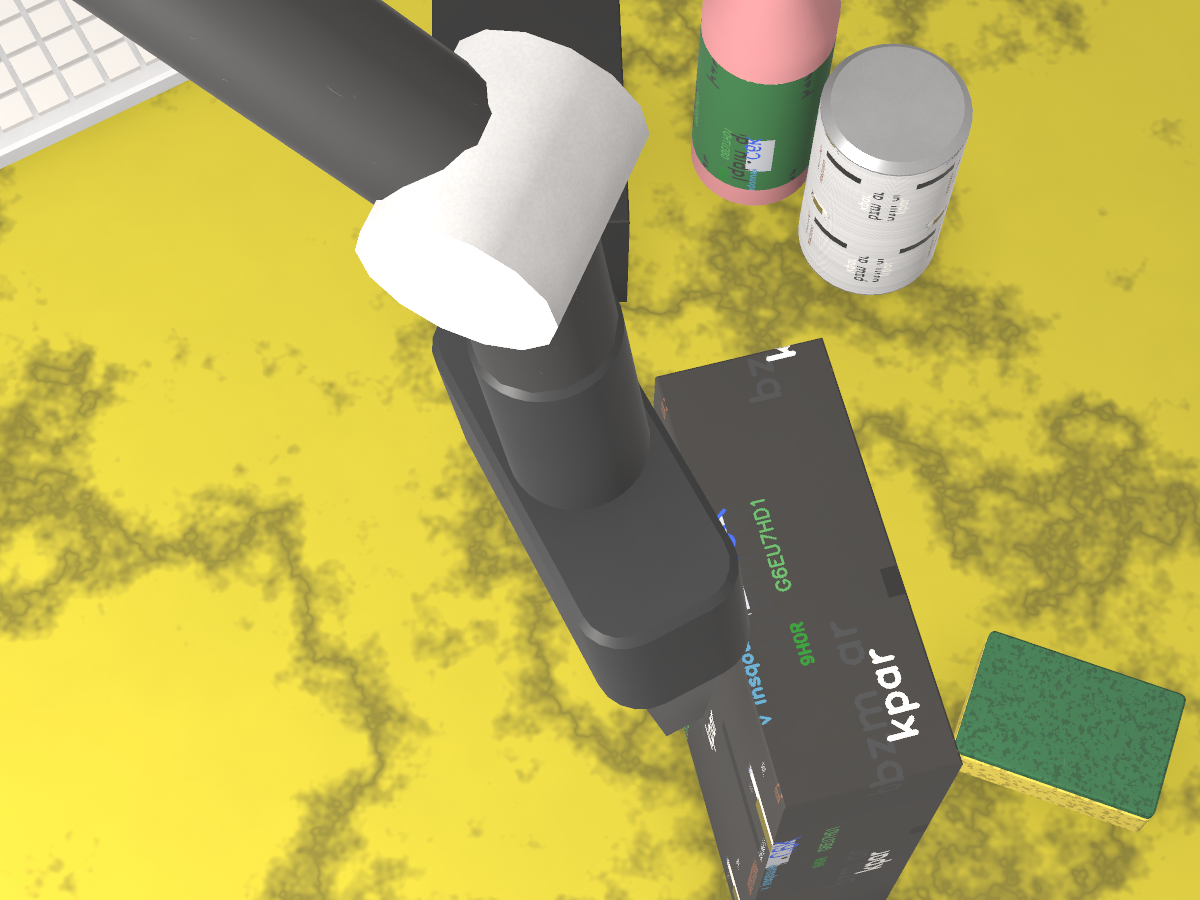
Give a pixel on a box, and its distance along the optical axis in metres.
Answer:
(825, 648), 0.798 metres

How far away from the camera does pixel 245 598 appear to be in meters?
1.04

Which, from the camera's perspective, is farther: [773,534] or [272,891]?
[272,891]

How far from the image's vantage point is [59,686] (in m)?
1.02

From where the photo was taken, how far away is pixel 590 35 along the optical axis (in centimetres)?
106.0

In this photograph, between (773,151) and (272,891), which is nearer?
(272,891)

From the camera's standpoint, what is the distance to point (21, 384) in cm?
107.9

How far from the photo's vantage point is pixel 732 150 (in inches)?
42.34

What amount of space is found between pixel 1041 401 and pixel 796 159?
6.34 inches

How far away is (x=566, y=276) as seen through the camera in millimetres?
550

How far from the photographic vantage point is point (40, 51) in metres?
1.13

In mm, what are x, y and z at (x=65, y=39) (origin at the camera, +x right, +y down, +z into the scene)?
(-261, -201, 1132)

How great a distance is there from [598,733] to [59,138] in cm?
39.6

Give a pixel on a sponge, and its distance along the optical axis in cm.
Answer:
(1068, 731), 98.6 cm

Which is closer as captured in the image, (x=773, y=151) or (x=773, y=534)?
(x=773, y=534)

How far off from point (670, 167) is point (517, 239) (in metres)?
0.60

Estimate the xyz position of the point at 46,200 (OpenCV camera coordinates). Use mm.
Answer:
(-267, -120, 1117)

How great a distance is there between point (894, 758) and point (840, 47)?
480 mm

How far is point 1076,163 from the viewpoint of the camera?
112.8 centimetres
